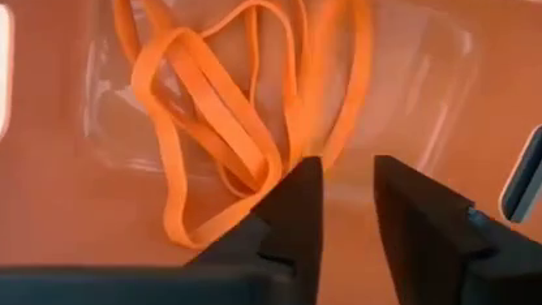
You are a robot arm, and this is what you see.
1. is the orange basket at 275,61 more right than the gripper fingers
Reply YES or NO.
NO
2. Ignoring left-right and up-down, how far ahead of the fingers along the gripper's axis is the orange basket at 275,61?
Estimated 4.5 cm.
